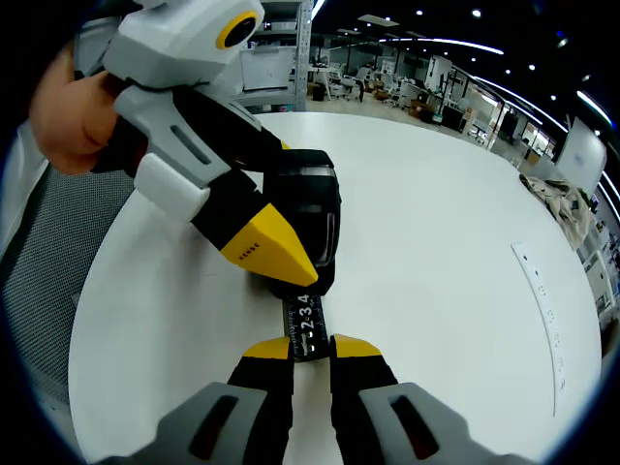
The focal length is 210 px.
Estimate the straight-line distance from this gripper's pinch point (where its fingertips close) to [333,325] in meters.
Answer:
0.015

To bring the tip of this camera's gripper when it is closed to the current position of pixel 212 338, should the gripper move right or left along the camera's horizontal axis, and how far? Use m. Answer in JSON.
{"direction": "left", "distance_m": 0.076}

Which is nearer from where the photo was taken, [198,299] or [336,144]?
[198,299]

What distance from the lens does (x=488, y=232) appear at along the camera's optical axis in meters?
0.215

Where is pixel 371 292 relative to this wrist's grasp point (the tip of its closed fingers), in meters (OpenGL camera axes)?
(0.042, 0.020, -0.030)

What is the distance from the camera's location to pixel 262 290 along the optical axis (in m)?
0.151

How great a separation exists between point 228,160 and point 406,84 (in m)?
5.192

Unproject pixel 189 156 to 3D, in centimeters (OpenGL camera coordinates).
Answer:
(-4.9, 3.3, -6.5)

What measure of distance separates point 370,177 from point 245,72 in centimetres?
99.8

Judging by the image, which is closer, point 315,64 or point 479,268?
point 479,268

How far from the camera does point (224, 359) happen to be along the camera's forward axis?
0.113 metres

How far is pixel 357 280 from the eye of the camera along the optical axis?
16.1 centimetres

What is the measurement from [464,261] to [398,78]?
5404mm

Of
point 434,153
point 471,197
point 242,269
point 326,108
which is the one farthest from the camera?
point 326,108

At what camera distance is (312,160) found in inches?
4.55

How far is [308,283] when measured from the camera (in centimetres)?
10.5

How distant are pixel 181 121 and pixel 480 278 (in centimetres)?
27.9

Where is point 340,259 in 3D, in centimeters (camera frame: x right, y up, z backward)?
(2.3, -1.7, -17.4)

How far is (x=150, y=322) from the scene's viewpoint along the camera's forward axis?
0.392 feet

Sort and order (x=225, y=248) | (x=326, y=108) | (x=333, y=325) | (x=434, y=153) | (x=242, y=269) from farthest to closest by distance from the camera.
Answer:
(x=326, y=108) → (x=434, y=153) → (x=242, y=269) → (x=333, y=325) → (x=225, y=248)

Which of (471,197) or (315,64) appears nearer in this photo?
(471,197)

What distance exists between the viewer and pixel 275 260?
9.0cm

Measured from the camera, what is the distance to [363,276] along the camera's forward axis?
6.46 inches

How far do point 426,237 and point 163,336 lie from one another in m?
0.264

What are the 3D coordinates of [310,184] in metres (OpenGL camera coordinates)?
(-0.002, 0.029, -0.106)

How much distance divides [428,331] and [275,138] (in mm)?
199

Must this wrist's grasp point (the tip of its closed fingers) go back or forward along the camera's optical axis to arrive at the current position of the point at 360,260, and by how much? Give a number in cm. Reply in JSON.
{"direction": "forward", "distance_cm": 4.9}
